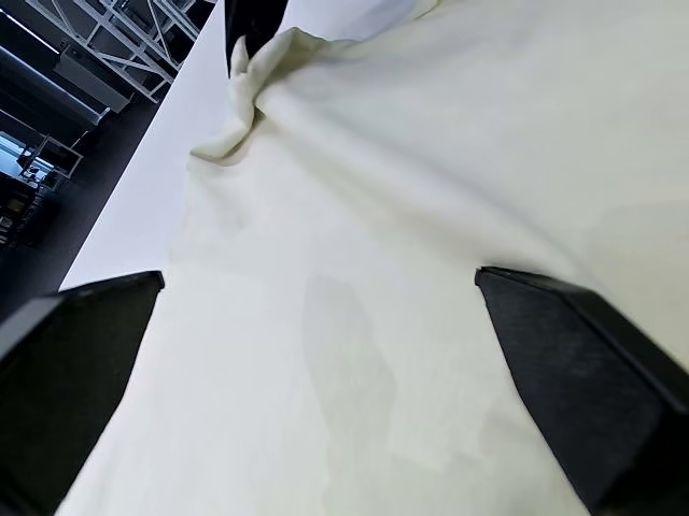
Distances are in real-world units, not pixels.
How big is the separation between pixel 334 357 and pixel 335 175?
0.106 metres

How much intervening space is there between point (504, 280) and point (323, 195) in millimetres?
127

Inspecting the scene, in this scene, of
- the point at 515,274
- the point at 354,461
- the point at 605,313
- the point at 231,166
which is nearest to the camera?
the point at 605,313

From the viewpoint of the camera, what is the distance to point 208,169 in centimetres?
31.8

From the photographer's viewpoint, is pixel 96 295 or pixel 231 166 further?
pixel 231 166

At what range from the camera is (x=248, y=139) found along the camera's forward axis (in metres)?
0.293

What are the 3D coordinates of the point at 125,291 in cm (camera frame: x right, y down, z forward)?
(-5.5, 0.5, 8.3)

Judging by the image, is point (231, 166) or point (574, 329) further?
point (231, 166)

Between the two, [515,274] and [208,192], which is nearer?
[515,274]

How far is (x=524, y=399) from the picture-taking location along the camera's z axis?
76 millimetres

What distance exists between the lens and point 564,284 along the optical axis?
6.9 centimetres

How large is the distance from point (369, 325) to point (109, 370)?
0.277 feet

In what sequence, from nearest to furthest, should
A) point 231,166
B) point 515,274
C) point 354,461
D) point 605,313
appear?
point 605,313 → point 515,274 → point 354,461 → point 231,166

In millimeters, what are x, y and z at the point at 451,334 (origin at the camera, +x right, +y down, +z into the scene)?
(35, 21, 108)

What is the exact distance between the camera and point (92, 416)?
0.227ft

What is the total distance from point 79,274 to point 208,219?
0.258 metres

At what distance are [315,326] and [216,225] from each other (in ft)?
0.509

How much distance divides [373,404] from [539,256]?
7.3cm

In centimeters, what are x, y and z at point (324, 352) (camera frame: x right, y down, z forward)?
(-0.9, 3.4, 13.9)

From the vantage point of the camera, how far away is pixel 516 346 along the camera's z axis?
7.9 cm

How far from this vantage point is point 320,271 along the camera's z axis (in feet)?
0.533

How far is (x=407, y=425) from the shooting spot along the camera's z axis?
10.7 cm

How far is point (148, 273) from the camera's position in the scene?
0.094m
